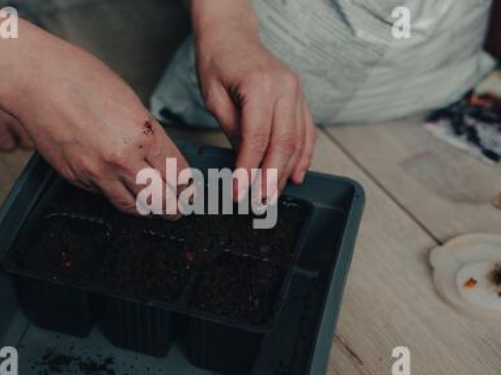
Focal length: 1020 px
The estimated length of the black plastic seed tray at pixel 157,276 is 170 millimeters.
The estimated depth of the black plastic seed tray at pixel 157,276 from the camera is 607 millimeters.
